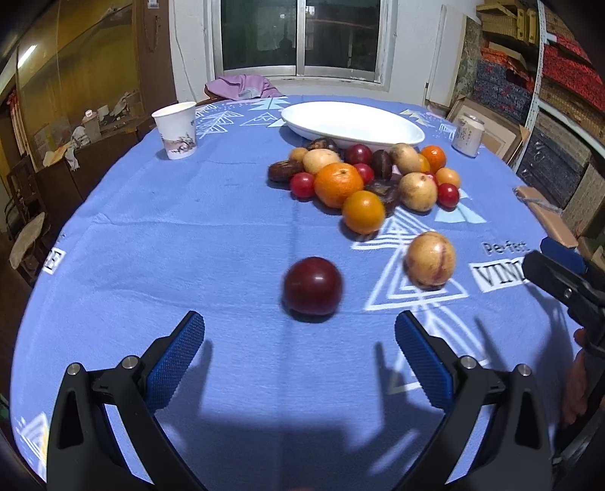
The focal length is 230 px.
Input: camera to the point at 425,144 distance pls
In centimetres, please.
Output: 39.2 cm
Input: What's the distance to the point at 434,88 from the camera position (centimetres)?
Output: 111.9 cm
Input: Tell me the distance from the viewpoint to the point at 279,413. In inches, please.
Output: 4.1 in
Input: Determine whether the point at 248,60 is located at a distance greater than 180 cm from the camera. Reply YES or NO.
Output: NO
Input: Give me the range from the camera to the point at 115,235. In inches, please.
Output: 7.6 in
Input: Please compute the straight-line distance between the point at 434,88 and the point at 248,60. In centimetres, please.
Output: 127.4 cm
